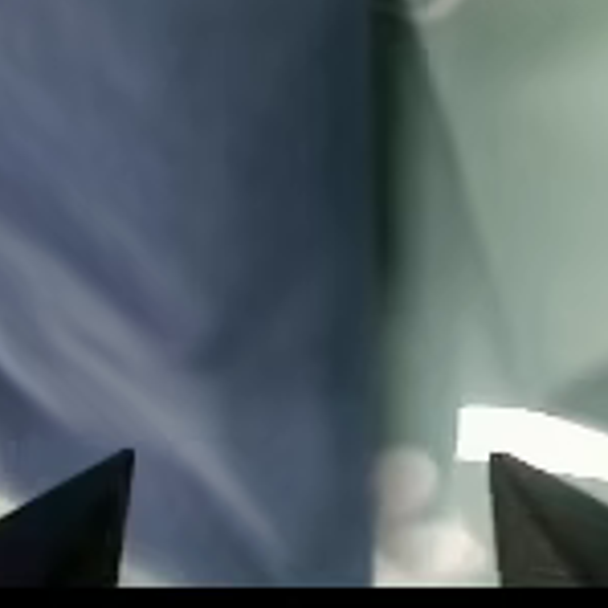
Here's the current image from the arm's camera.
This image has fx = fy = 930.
0.4 m — is the spot at pixel <442, 181> closer than that to the camera?
=> yes
Is it the case that the spot at pixel <487, 242> is closer to the camera than the spot at pixel <414, 532>?
=> yes
The spot at pixel <450, 540> — depth? Roughly is fine.
=> 0.21 m from the camera.
What's the distance from my viewpoint to the spot at pixel <406, 2>? Roughly is fine.
=> 0.15 m from the camera.
Depth of the spot at pixel <512, 397> from the viewer? Roughly is fine.
=> The depth is 0.17 m.
The spot at pixel <597, 283> is how far from the camera? Roughly is fine.
=> About 0.15 m from the camera.
Tell me how far it is between the spot at pixel <487, 242> and the spot at pixel <406, 2>. Roughly is fine.
=> It's about 0.04 m.
How far is it from the spot at pixel <442, 181> over to the spot at pixel <597, 283>? Roughly is fine.
=> roughly 0.03 m
